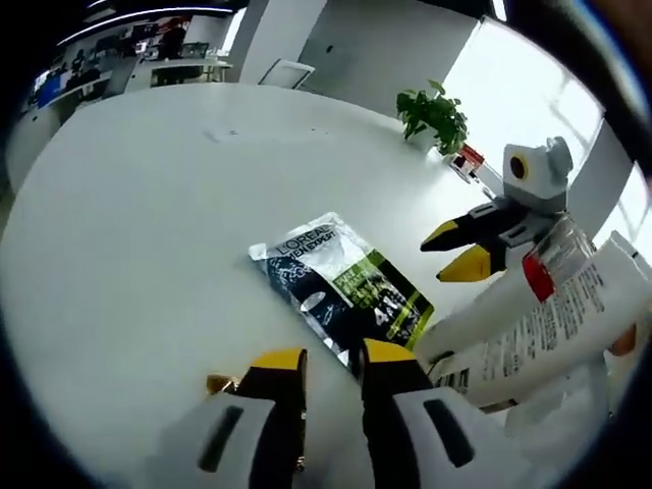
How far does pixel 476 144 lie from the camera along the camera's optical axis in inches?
66.53

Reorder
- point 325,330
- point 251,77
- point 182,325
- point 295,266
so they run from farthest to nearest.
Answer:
point 251,77
point 295,266
point 325,330
point 182,325

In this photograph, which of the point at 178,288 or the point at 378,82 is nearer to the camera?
the point at 178,288

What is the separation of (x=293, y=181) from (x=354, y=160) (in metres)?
0.182

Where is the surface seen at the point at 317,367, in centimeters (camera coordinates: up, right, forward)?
(-8.5, -0.9, 13.1)

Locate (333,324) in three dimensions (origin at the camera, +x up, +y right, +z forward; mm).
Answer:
(-61, 2, 156)

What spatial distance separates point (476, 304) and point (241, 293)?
17.0 cm

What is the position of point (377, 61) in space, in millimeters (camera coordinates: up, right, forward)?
(2225, 574, 1871)

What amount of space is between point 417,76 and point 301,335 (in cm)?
269.8

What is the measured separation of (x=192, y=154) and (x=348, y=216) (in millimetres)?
231

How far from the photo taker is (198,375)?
0.311 ft

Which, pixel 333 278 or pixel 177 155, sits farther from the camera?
pixel 177 155

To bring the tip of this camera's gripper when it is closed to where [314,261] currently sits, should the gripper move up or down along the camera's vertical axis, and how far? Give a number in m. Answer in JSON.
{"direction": "up", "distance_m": 0.035}

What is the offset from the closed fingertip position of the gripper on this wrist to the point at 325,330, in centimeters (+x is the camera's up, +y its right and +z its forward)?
(-1.4, -0.1, 2.7)

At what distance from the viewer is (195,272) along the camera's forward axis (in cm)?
13.9

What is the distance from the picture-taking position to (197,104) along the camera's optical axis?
0.363 m

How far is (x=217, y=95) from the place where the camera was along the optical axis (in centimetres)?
45.2

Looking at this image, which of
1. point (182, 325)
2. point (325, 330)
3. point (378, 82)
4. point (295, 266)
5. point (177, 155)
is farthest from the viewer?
point (378, 82)

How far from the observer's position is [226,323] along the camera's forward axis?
127 mm

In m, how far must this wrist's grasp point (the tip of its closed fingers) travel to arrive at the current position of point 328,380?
0.043

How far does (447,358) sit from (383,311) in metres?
0.075

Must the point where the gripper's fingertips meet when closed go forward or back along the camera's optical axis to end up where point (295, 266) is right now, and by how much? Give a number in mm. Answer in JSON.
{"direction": "forward", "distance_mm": 54}

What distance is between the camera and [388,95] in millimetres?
2024

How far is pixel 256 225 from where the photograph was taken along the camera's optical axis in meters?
0.195

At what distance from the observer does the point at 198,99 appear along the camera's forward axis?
15.42 inches

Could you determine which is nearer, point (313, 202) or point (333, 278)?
point (333, 278)

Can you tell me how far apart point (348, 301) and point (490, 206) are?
0.192 metres
